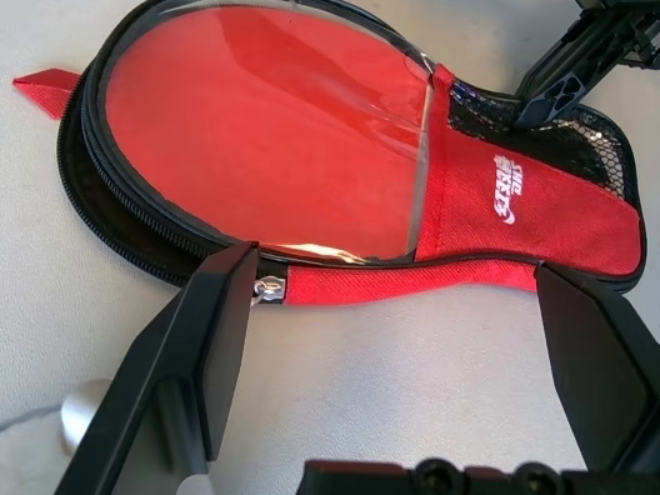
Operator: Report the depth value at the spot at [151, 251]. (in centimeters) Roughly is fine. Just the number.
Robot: 20
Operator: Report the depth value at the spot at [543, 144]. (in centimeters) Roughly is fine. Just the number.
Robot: 28
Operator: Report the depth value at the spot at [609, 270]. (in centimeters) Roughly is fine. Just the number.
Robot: 24
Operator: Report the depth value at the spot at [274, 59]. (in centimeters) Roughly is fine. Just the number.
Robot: 25
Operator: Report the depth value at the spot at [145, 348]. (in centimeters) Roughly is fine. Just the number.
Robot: 9
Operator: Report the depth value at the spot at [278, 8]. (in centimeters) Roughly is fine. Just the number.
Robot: 26
